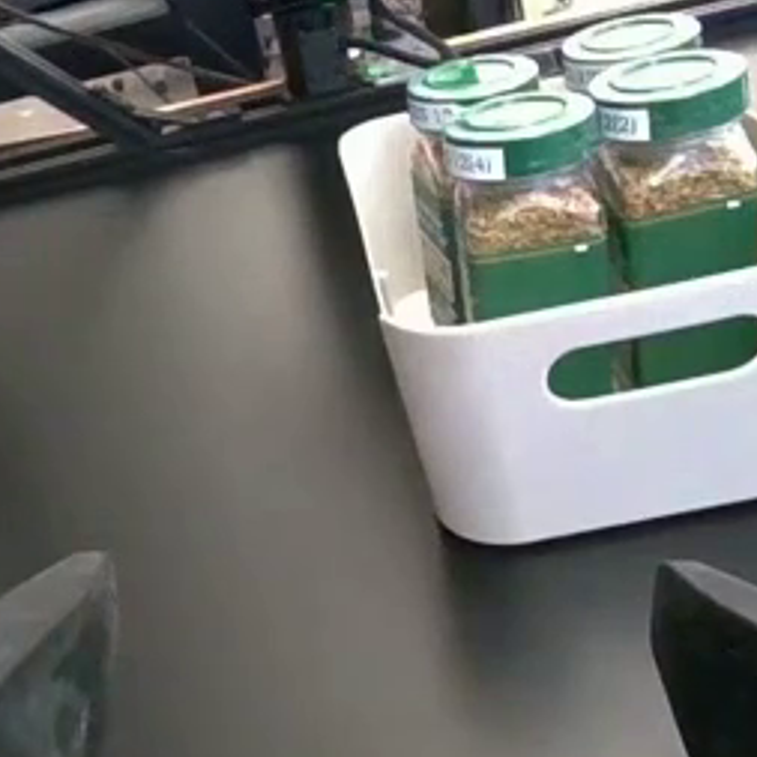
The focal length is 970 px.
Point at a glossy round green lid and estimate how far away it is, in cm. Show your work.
Position in the image: (668, 97)
Edge pixels: (598, 113), (746, 76)
Apparent size = sqrt((746 - 598)^2 + (113 - 76)^2) = 153 px
True size ≈ 4.1 cm
Depth = focal length * true size / apparent size = 970 * 4.1 / 153 = 26.0 cm
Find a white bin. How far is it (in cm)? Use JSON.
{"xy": [549, 468], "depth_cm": 28.2}
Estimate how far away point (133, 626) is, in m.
0.31
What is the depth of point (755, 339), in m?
0.27
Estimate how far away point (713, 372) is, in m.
0.28
